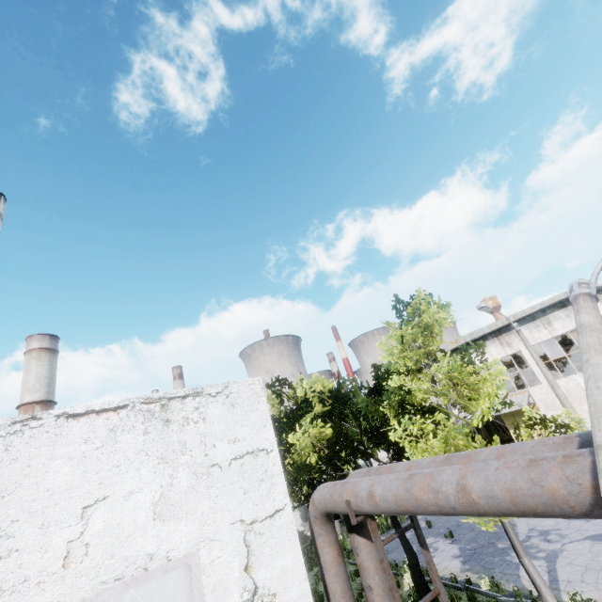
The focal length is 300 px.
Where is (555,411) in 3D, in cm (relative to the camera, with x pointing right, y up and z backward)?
(1743, -757, -2062)

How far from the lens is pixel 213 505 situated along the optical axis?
5625mm

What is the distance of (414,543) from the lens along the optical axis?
16.7 m

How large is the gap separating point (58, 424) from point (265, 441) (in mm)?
3828

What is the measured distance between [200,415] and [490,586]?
12185mm

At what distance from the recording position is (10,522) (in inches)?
174

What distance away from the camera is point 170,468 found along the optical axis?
5.62 meters

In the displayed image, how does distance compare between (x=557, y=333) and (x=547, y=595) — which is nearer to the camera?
(x=547, y=595)

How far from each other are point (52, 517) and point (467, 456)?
655cm

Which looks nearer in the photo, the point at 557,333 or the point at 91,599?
the point at 91,599

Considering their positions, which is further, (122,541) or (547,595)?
(547,595)

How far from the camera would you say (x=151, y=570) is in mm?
4852

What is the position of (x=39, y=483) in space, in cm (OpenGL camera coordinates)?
(-414, -289, -476)

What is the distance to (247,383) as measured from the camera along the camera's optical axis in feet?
23.4

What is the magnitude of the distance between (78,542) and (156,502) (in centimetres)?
111

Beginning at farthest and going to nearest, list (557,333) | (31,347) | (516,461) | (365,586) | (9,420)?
(31,347)
(557,333)
(365,586)
(9,420)
(516,461)

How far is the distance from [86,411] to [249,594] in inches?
170

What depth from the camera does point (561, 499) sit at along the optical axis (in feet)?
9.62

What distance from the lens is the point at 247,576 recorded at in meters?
5.32

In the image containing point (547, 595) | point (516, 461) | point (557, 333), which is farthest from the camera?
point (557, 333)

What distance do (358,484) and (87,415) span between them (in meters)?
5.11

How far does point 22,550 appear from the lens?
4.34 meters

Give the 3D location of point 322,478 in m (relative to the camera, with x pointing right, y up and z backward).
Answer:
(0.70, -5.84, -9.91)
